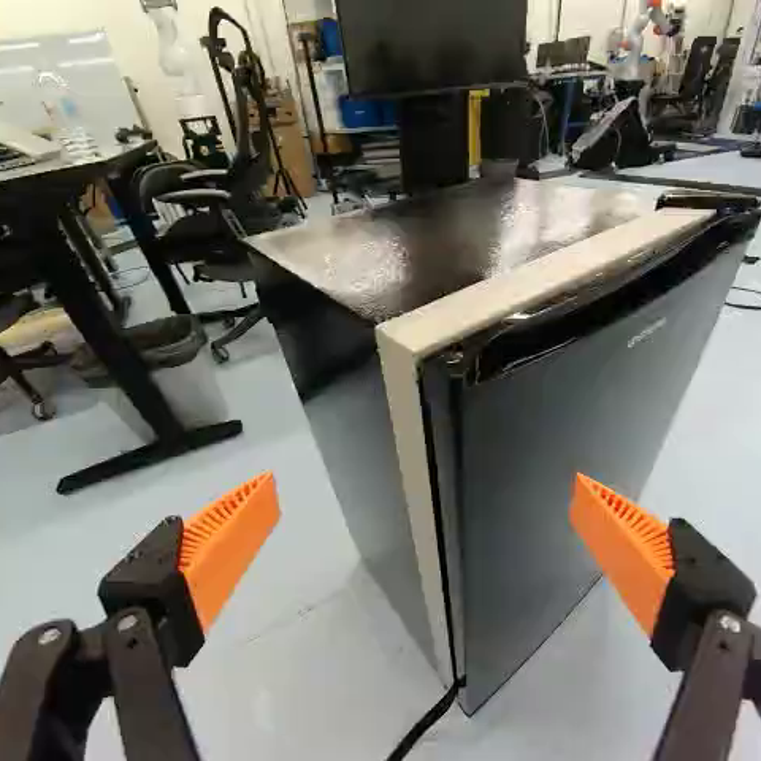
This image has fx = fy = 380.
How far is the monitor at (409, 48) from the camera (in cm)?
334.7
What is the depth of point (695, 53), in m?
6.016
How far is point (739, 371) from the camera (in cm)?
145.6
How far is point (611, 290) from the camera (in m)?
0.308
